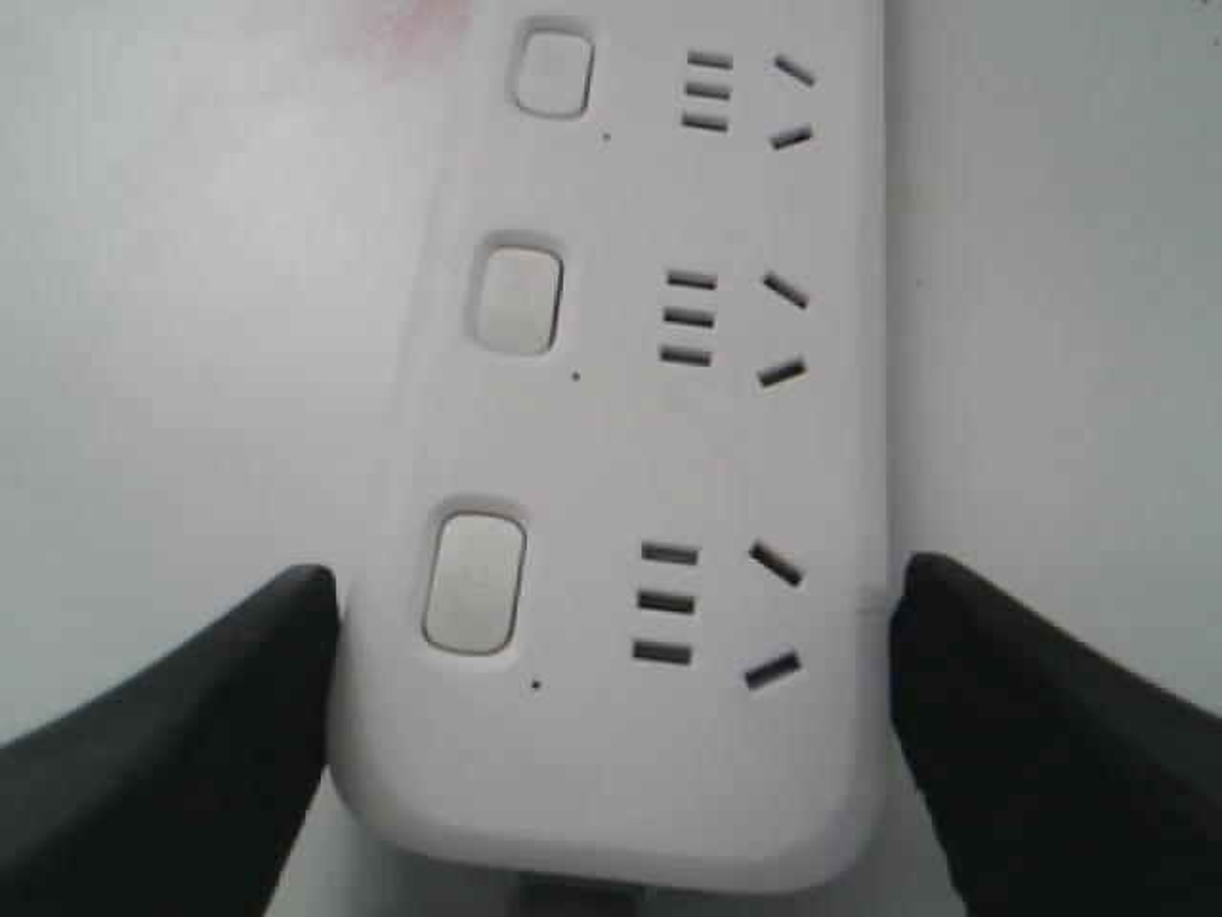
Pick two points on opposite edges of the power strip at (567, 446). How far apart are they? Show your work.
Actual size ≈ 6.4 cm
Edge pixels: (390, 446), (883, 446)
Apparent size = 883 − 390 = 493 px
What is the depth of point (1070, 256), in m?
0.182
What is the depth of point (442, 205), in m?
0.131
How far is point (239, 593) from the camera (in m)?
0.146
